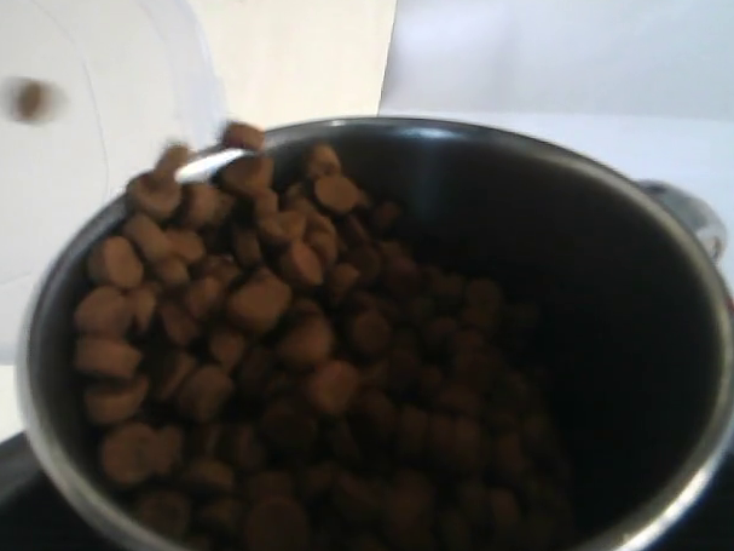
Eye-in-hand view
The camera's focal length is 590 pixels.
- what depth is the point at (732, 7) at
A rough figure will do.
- 44 cm.
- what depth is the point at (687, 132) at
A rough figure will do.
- 45 cm.
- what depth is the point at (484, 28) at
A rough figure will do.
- 53 cm.
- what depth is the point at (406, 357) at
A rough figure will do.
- 10 cm.
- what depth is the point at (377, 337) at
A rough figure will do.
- 10 cm.
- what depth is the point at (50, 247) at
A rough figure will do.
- 30 cm.
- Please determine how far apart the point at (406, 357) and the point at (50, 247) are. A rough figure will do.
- 26 cm.
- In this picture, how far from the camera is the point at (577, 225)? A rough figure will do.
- 10 cm.
